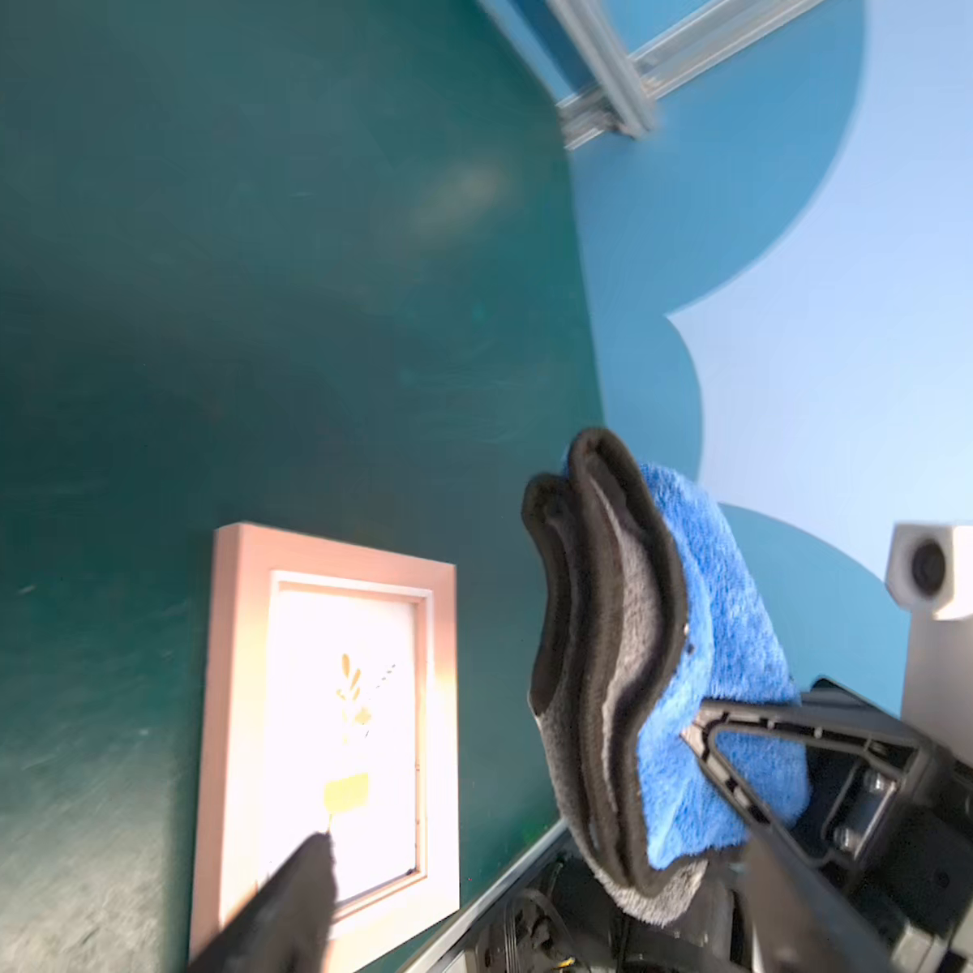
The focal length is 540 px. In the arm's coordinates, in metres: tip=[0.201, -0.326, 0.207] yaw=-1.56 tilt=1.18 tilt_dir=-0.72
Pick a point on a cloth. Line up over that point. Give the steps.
Cloth: at (716, 641)
Where the gripper would land: (84, 741)
Error right in the image ≈ 0.111 m
Error up in the image ≈ 0.031 m
Image right, in the arm's axes = (cos(yaw), sin(yaw)) = (cos(-1.56), sin(-1.56)) = (0.011, -1.000)
Image up, in the arm's axes = (-sin(yaw), cos(yaw)) = (1.000, 0.011)
Move = error right * image right + error up * image up = 0.111 * (0.011, -1.000) + 0.031 * (1.000, 0.011) = (0.032, -0.111) m
Goal = tip + move = (0.201, -0.326) + (0.032, -0.111) = (0.233, -0.437) m
Length of the move = sqrt(0.032^2 + (-0.111)^2) = 0.116 m
Lined up before moving (within 0.02 m)? 0.116 >= 0.02, so no
